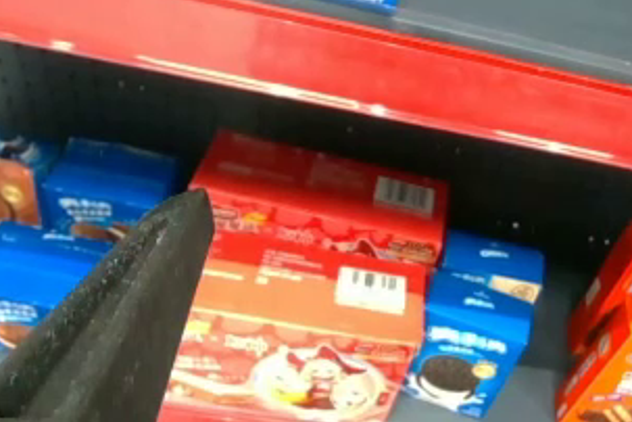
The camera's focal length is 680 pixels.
the red box at (293, 195) max extent	23.4 centimeters
the red box at (293, 195) distance from viewpoint	63.5 centimeters
